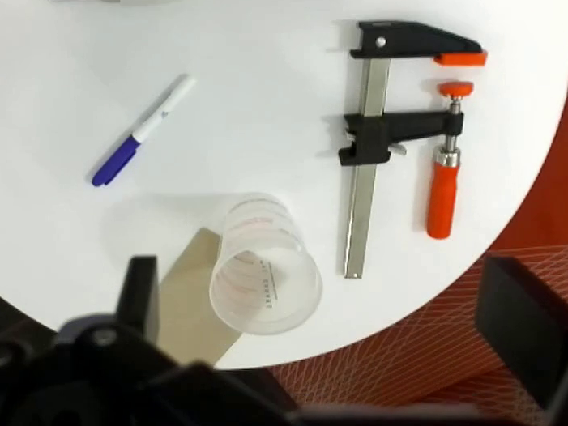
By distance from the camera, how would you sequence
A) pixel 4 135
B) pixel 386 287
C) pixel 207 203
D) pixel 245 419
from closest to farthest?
pixel 245 419, pixel 4 135, pixel 207 203, pixel 386 287

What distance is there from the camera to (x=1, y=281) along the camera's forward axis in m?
0.58

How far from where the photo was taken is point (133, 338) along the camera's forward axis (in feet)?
0.37

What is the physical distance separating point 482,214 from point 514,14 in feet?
0.63

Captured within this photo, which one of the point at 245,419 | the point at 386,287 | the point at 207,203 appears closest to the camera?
the point at 245,419

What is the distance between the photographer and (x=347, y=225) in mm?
600

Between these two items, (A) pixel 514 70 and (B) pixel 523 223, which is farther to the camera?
(B) pixel 523 223

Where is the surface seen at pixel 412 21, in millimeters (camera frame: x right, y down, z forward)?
(105, -160, 513)

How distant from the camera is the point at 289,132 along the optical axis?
543mm

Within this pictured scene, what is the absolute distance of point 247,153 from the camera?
547 millimetres

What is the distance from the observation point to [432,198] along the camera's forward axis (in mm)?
588

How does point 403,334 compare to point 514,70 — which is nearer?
point 514,70

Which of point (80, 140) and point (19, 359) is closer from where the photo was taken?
point (19, 359)

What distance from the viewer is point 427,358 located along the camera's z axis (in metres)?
1.07

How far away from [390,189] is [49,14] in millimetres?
345

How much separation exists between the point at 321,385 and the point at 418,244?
585mm

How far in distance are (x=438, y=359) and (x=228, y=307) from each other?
2.166 feet

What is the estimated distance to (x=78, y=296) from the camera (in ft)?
1.98

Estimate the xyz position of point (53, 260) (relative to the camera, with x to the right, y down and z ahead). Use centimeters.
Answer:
(-23.3, 4.8, 57.8)

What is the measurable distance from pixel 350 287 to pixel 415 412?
54.2 cm

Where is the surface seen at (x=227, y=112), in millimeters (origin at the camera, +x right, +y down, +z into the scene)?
(-51, -90, 526)

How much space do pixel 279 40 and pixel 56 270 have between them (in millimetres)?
317

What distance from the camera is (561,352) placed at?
132mm
